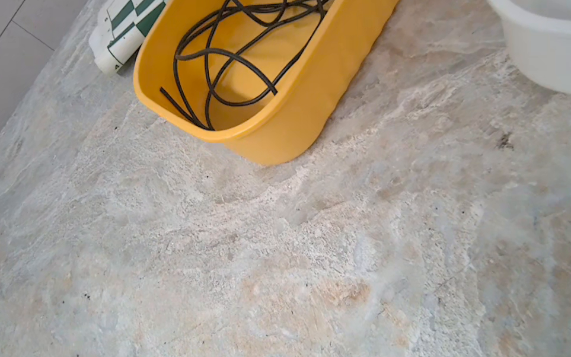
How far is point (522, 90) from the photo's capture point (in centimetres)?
22.5

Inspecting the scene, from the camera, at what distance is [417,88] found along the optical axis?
0.26m

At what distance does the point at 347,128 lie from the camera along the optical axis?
27.7 cm

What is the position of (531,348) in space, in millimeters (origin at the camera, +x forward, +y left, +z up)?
(178, -114, -74)

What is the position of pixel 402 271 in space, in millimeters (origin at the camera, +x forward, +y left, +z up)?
(221, -66, -50)

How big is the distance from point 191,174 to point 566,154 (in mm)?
264

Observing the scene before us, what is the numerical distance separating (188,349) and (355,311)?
0.12 metres

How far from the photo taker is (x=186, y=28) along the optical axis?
1.116ft

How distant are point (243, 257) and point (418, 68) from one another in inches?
6.66

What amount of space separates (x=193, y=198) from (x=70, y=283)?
5.76 inches

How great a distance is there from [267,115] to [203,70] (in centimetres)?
15.2

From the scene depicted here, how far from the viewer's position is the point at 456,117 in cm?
23.9

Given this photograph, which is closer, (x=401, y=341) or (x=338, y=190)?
(x=401, y=341)

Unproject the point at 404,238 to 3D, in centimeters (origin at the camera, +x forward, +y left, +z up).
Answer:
(22.7, -6.9, -3.3)

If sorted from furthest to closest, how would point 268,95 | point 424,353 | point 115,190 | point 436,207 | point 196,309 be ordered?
point 115,190 > point 268,95 > point 196,309 > point 436,207 > point 424,353

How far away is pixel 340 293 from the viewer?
23.5cm

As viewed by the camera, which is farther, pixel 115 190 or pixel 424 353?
pixel 115 190

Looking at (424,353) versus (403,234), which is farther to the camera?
(403,234)

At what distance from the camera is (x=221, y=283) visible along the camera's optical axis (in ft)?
0.92

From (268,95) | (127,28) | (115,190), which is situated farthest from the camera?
(127,28)

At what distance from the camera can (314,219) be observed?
0.862ft

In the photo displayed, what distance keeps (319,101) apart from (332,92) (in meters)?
0.01

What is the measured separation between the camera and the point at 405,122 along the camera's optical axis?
255 millimetres
